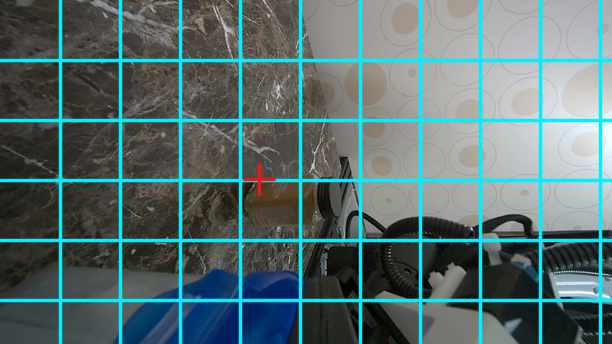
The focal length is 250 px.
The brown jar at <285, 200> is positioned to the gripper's left.
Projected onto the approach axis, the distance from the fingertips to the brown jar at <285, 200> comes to 6.3 in.
